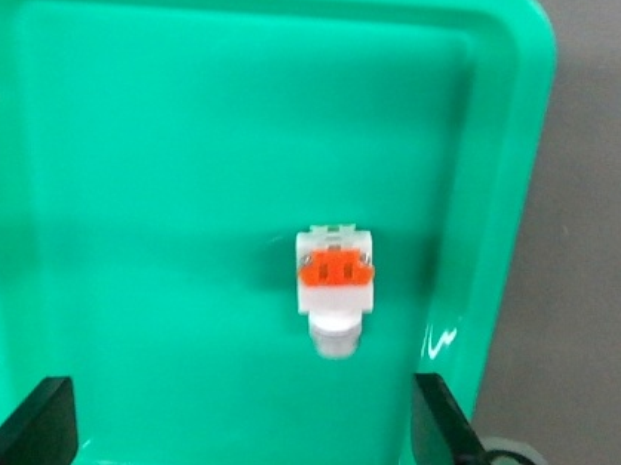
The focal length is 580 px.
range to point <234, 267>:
12.1 inches.
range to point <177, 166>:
11.1 inches.
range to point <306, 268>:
10.8 inches.
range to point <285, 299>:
12.5 inches.
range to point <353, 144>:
11.0 inches.
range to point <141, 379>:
13.4 inches.
